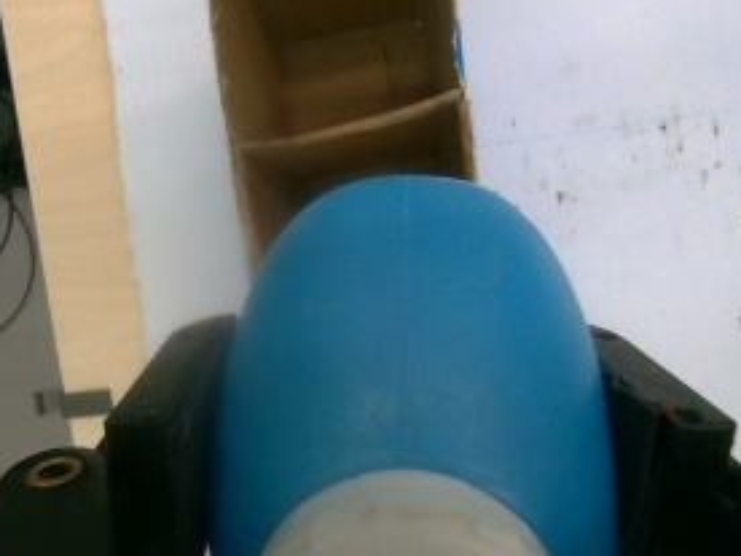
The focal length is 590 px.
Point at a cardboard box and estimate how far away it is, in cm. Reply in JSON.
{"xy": [339, 68], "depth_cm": 39.0}
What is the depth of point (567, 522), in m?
0.07
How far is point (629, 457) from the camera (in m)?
0.08
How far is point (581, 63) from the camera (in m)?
0.38
